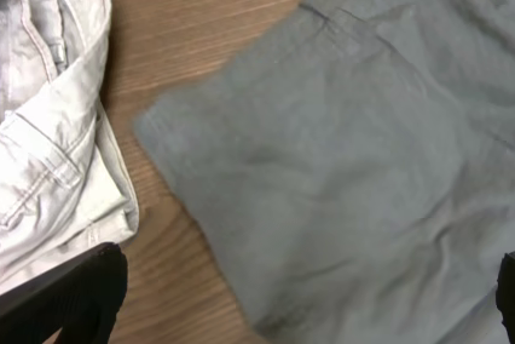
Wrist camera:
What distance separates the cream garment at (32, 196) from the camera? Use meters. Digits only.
0.222

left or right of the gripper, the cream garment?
left

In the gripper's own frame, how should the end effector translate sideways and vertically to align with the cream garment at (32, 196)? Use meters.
left 0.160 and down 0.061

